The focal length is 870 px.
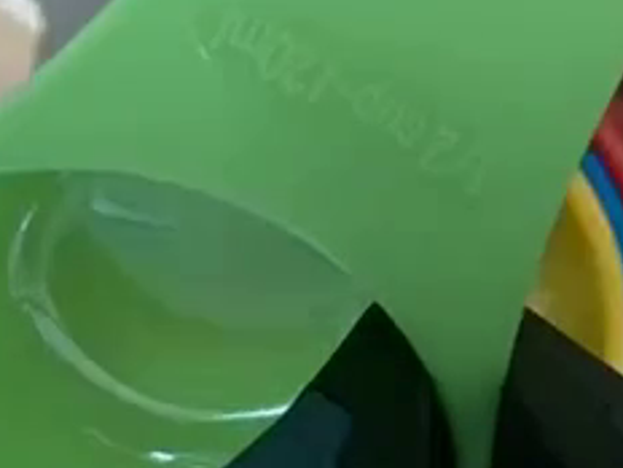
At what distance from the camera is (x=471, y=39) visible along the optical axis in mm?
82

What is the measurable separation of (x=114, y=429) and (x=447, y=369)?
2.45 inches

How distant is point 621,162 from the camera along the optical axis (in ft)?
0.509

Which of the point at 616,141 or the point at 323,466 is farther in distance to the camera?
the point at 616,141

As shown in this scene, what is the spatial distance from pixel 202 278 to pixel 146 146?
0.125 feet

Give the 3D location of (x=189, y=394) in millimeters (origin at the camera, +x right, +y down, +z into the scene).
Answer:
(-17, 22, 125)

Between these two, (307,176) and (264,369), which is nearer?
(307,176)

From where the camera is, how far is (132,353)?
0.126 meters

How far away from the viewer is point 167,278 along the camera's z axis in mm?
122

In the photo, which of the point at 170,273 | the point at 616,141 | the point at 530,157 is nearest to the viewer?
the point at 530,157

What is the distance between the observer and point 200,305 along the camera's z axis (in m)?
0.122

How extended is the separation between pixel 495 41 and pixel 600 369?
0.105 feet

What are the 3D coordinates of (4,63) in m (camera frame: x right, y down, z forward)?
(-0.083, -0.047, 0.238)

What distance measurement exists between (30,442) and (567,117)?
83 millimetres

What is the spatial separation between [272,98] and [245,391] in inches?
2.10

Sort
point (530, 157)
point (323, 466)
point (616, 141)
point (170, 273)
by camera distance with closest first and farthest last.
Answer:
point (323, 466) → point (530, 157) → point (170, 273) → point (616, 141)

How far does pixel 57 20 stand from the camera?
0.228m

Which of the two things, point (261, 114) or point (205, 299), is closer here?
point (261, 114)

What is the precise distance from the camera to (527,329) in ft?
0.286

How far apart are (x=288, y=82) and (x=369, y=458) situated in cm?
3.8

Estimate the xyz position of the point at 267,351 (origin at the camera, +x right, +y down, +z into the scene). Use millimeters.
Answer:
(-6, 16, 122)

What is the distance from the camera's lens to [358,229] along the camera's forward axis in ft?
0.277

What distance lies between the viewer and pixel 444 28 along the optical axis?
3.24 inches
